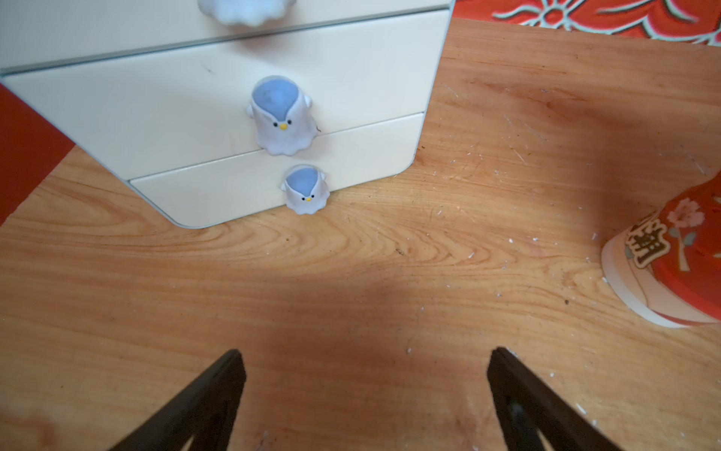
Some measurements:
how should u move the fingers to reach the pale blue drawer box at (233, 117) (side, height, depth)
[m]
Answer:
left: 0.062, up: 0.074 and forward: 0.064
